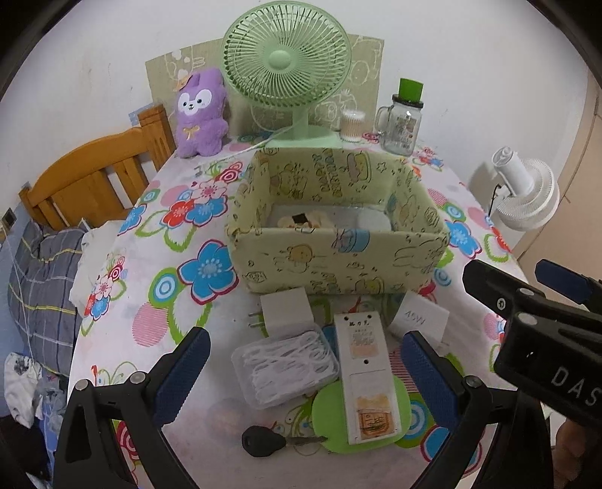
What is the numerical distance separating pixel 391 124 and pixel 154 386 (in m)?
0.558

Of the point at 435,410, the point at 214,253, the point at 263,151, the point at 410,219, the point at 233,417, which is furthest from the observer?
the point at 214,253

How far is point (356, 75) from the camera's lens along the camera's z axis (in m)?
0.422

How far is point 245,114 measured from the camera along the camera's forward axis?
0.491 meters

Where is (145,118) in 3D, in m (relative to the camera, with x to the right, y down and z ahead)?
(-0.409, -0.375, 0.403)

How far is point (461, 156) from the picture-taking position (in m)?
0.593

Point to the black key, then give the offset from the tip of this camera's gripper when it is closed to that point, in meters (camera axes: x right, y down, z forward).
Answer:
(263,441), offset (-0.034, 0.116, 0.021)

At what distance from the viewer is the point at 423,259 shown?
0.190 metres

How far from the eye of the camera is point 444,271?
0.267 metres

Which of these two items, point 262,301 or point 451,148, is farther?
point 451,148

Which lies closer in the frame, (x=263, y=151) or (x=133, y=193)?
(x=263, y=151)

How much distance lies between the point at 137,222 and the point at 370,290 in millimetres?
396

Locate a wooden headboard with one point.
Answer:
(94, 177)

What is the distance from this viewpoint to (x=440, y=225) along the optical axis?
0.603 ft

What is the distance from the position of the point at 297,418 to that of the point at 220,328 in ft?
0.395

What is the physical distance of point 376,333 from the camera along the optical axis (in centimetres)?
19.6

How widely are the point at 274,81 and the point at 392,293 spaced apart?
357 millimetres

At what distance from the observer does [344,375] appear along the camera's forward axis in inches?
6.79

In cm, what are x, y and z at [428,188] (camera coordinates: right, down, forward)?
(24.1, -14.5, 38.6)

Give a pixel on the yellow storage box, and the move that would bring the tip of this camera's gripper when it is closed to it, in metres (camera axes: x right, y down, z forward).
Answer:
(338, 259), offset (0.029, -0.038, 0.059)
